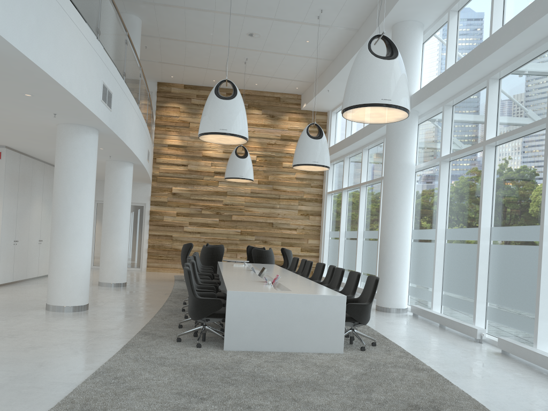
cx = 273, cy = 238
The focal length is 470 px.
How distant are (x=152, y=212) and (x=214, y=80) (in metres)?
5.06

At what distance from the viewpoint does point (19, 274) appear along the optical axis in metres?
11.4

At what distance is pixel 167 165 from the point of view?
16784 mm

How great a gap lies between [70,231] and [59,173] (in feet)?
3.18

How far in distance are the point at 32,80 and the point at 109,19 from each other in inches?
109

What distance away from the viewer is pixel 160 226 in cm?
1679

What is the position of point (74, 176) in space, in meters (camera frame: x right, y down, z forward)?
(-3.28, -1.01, 7.81)

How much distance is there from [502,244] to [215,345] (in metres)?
4.66

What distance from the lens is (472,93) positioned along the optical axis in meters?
8.50

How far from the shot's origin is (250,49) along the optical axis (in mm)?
13363

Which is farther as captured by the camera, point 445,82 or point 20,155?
point 20,155

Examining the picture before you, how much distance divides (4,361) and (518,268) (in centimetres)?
667

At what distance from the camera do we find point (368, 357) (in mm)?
5836

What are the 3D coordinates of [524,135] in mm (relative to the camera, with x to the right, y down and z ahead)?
(3655, -1501, 6933)

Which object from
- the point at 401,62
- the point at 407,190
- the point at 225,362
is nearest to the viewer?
the point at 225,362

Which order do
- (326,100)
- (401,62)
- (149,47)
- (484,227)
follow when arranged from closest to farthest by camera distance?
(401,62) < (484,227) < (149,47) < (326,100)

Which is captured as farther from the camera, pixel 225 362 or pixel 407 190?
pixel 407 190

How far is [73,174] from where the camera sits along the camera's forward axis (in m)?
7.80

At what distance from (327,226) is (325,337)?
11.3 metres

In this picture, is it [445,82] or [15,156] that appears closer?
[445,82]

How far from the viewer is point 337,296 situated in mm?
5954

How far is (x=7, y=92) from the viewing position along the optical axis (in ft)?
20.3

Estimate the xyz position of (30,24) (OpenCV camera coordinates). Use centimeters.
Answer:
(-249, -219, 486)
